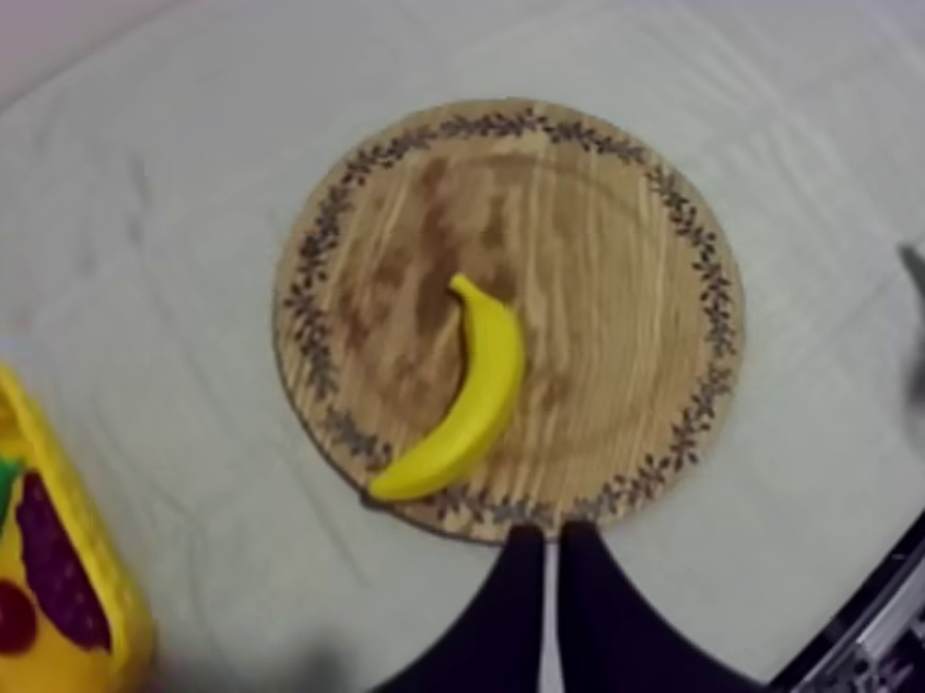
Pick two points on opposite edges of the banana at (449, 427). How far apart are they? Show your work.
Physical span ≈ 13.5 cm
Opposite edges: (421, 498), (500, 300)
Apparent span = √((500 - 421)² + (498 - 300)²) = 213 px
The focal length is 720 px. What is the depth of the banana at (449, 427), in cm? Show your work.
Depth = focal length × physical span / apparent span = 720 × 13.5 / 213 = 45.6 cm
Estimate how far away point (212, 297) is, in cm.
46.2
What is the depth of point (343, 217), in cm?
48.4
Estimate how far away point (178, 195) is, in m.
0.482
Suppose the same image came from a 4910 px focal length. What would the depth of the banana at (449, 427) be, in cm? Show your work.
Depth = focal length × physical span / apparent span = 4910 × 13.5 / 213 = 311.2 cm
